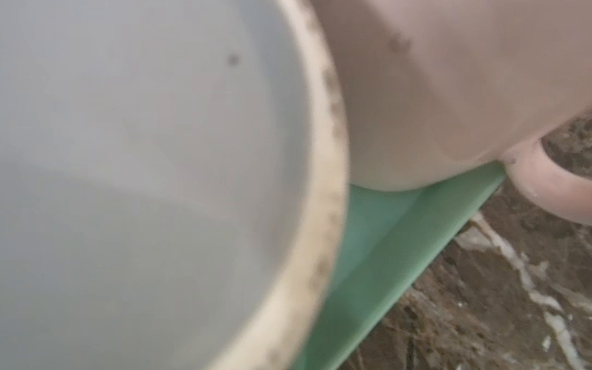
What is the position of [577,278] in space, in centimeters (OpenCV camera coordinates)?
(10.3, 3.2, 15.3)

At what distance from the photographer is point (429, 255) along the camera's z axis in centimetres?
13.2

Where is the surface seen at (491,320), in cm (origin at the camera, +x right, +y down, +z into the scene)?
(7.0, 4.6, 14.6)

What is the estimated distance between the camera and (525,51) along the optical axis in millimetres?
73

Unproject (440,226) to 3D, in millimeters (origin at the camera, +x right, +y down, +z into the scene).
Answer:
(49, 13, 135)

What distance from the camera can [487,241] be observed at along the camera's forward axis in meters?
0.150

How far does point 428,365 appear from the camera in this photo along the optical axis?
0.140 meters

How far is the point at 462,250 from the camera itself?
5.81 inches

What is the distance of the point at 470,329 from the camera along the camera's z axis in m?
0.144

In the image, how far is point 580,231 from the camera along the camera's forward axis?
15.6 cm

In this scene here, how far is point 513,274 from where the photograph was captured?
0.491 ft

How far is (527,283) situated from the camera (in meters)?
0.150
